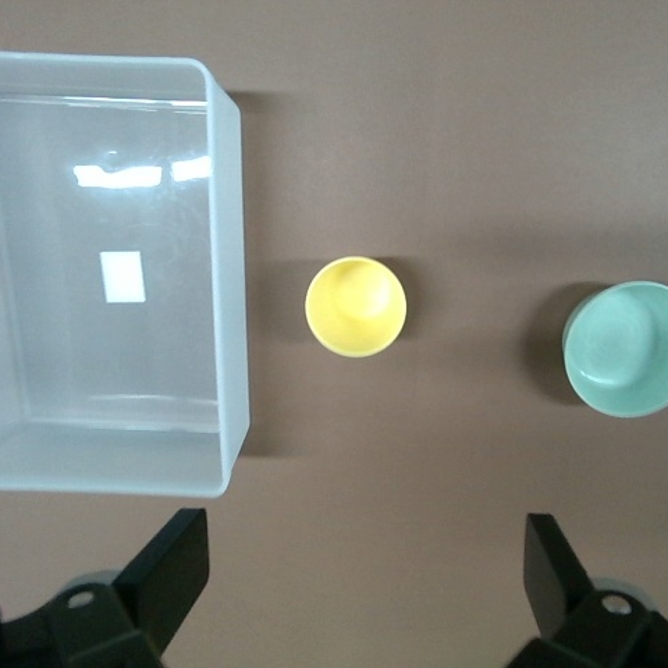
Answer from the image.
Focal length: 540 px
Suppose the image is mirrored across its vertical midline. Is the cup then right or left of centre?
Left.
Would pushing the cup toward the gripper mean moving it leftward in the camera's view?
Yes.
